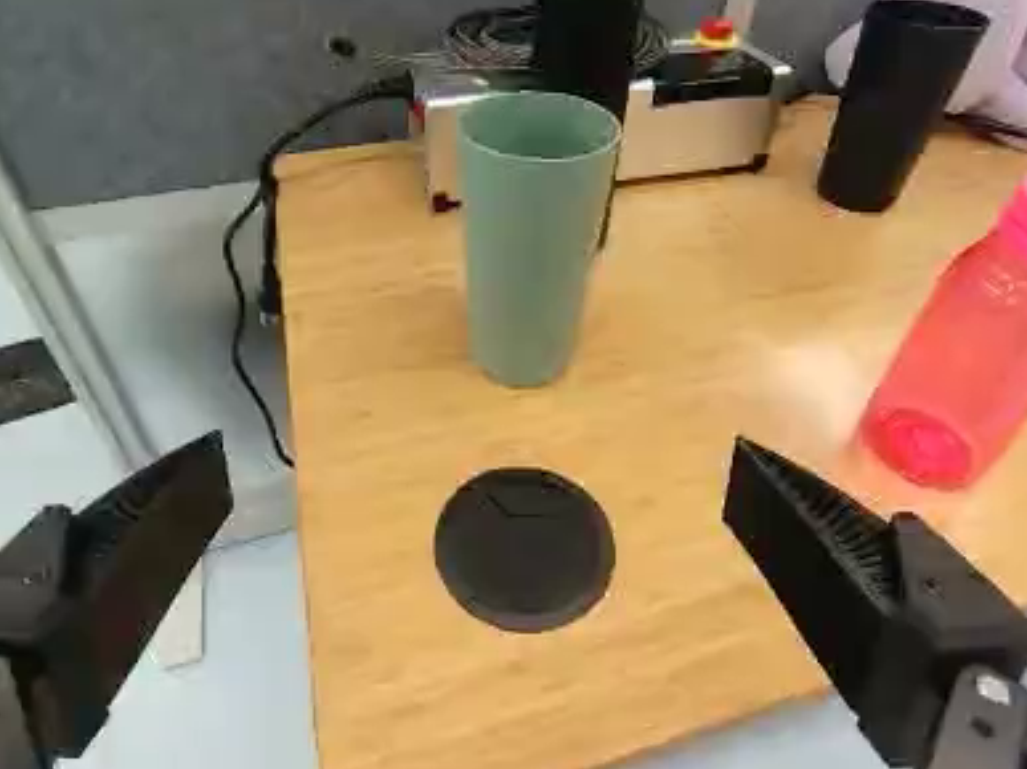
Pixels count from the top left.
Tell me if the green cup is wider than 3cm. yep
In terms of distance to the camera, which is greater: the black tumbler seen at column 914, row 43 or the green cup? black tumbler
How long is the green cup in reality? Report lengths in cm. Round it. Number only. 18
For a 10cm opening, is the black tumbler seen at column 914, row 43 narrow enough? yep
